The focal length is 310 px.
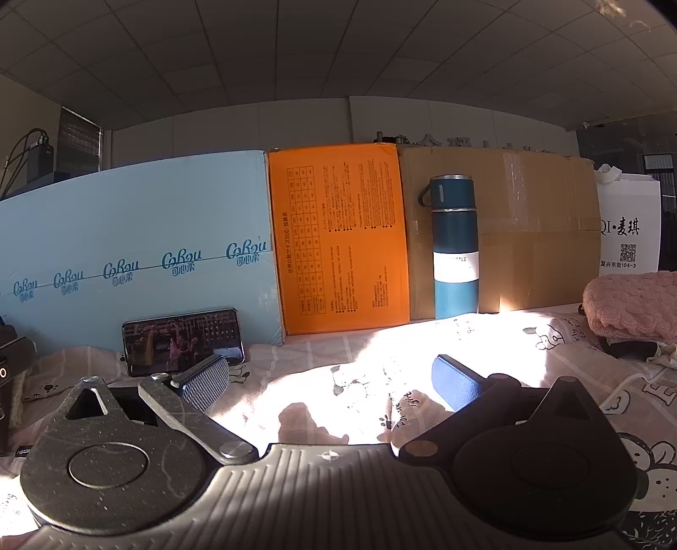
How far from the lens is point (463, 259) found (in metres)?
0.396

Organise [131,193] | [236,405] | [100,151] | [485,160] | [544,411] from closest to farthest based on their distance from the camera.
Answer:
[544,411] → [236,405] → [131,193] → [485,160] → [100,151]

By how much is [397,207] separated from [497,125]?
4.982 metres

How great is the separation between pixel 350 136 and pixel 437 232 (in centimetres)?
390.8

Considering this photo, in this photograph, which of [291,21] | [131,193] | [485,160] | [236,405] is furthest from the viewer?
[291,21]

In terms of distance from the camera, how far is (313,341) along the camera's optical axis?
1.344ft

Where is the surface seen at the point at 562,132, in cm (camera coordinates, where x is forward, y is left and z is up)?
(415.1, -437.3, 277.0)

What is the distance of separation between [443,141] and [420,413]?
457.4 centimetres

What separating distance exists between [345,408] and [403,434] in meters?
0.060

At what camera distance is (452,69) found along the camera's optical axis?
2816mm

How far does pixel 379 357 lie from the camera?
32.8cm

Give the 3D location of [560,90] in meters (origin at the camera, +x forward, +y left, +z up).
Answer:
(2.772, -3.123, 2.566)

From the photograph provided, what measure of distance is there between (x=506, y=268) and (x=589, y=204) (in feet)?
0.763

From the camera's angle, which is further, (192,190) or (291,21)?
(291,21)

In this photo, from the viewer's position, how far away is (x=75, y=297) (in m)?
0.327

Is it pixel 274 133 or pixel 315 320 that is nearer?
pixel 315 320

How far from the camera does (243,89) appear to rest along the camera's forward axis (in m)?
3.169

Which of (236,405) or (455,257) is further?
(455,257)

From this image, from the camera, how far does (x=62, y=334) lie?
1.057ft

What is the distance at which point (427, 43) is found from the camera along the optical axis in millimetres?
2309

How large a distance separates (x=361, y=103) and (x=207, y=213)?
4134 mm

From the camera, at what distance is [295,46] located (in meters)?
2.359

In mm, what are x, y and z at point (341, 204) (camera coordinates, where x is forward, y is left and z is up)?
(459, -21, 114)
